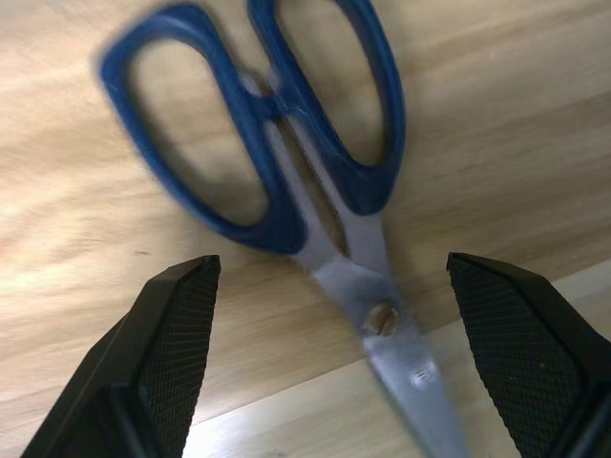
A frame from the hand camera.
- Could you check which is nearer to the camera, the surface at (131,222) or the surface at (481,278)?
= surface at (481,278)
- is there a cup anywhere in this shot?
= No, no cup in view.
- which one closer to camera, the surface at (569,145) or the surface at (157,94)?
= surface at (157,94)
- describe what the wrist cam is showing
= A pair of scissors with blue handles lies on a light wood-grain surface, with two black gripper fingers at the lower edges of the frame.
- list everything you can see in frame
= Blue-handled scissors, a wood-grain surface and two black gripper fingers.
